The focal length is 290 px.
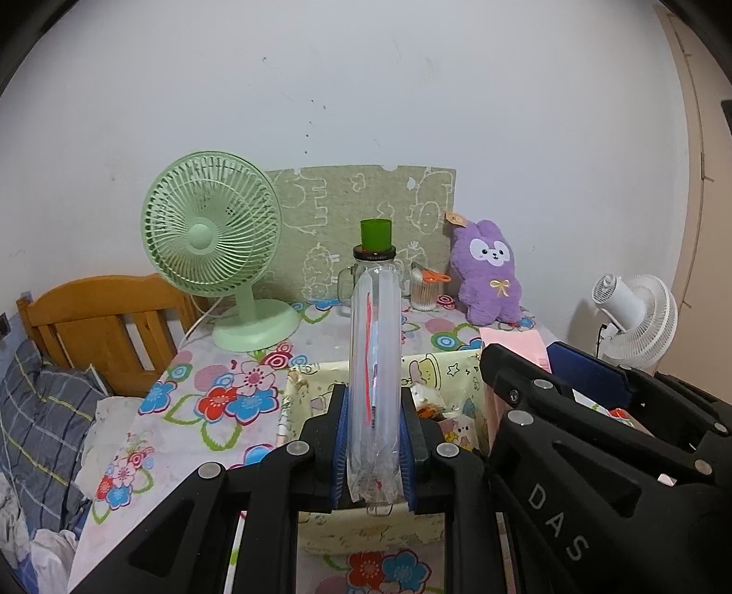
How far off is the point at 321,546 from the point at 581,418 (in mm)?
183

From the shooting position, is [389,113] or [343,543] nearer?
[343,543]

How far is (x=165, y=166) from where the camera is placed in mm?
466

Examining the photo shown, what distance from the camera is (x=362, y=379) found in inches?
3.93

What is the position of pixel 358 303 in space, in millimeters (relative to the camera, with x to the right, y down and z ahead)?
(-3, 3, 128)

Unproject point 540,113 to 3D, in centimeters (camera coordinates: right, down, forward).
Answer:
(40.2, -44.2, 48.3)

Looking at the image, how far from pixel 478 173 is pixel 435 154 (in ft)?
0.338

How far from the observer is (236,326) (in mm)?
484

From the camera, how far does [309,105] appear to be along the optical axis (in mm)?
464

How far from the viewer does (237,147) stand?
0.480 meters

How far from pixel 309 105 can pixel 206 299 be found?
0.465 metres

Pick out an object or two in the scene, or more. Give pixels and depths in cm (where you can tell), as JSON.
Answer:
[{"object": "purple plush bunny", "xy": [488, 272], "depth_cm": 50.6}, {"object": "box", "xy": [304, 390], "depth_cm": 25.6}, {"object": "clear plastic packet", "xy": [375, 366]}, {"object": "green desk fan", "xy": [210, 244], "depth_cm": 33.3}]

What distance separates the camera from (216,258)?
34.6 cm

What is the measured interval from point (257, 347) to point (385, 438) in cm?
41.3

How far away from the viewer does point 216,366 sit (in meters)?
0.409

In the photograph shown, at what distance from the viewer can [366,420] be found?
0.089 meters

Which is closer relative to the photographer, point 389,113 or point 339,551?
point 339,551

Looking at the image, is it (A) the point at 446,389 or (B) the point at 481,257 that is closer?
(A) the point at 446,389
